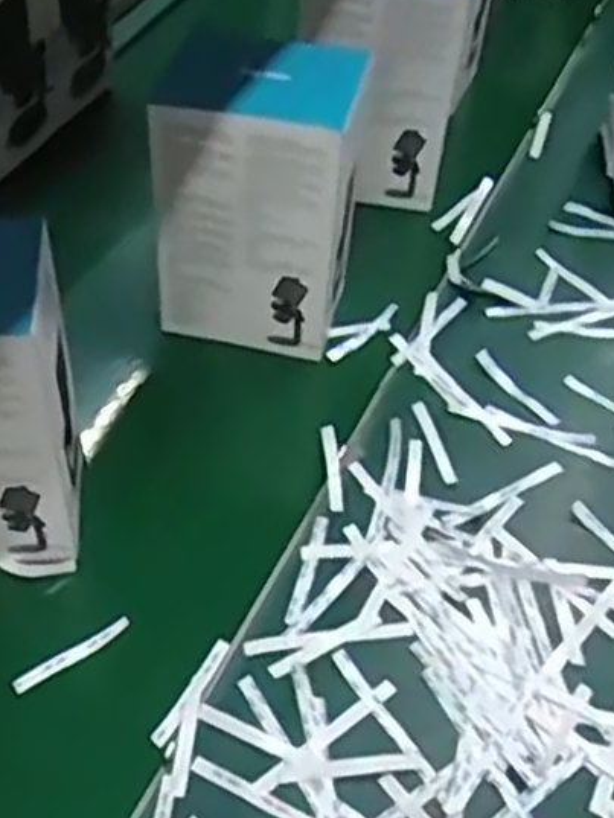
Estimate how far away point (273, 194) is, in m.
0.773
